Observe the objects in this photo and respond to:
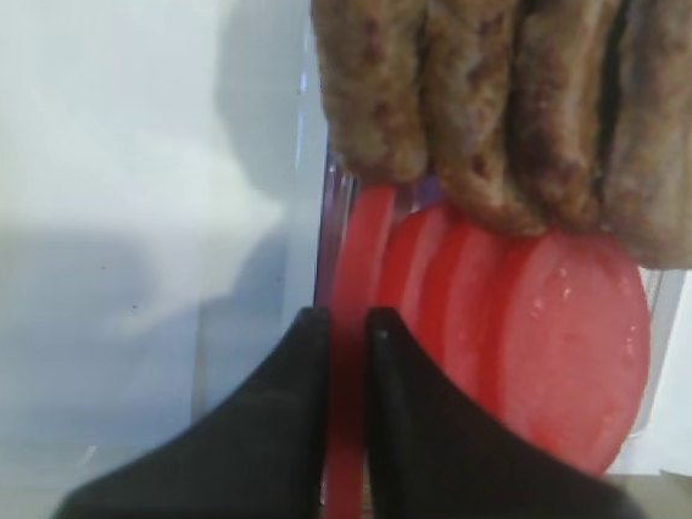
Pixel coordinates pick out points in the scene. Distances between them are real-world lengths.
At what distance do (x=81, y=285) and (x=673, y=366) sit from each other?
20.4 cm

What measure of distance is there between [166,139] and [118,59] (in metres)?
0.026

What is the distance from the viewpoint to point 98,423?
0.197 meters

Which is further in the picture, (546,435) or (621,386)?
(621,386)

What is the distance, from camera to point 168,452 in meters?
0.067

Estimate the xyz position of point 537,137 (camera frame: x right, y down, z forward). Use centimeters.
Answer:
(4.1, -2.6, 12.6)

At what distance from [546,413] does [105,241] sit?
0.455 feet

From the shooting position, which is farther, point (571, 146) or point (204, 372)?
point (204, 372)

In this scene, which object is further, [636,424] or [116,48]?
[636,424]

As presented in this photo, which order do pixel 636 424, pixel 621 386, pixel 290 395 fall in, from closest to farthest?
1. pixel 290 395
2. pixel 621 386
3. pixel 636 424

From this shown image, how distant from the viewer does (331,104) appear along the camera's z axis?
0.114 metres

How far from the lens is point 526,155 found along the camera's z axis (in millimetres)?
130

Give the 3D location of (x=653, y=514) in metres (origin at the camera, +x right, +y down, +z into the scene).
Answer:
(0.110, 0.091, 0.218)

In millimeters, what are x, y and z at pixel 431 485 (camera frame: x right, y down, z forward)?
(8, 22, 59)

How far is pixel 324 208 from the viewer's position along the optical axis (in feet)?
0.615

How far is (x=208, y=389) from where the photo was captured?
0.198 m

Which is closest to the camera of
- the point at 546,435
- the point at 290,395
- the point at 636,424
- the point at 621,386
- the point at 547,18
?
the point at 290,395

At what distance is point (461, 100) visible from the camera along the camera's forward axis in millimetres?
121

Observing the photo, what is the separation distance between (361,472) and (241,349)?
8.3 cm

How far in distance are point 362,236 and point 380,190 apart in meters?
0.012

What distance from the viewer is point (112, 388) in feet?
0.641

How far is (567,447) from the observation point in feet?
0.571

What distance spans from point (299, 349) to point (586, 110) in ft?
0.264
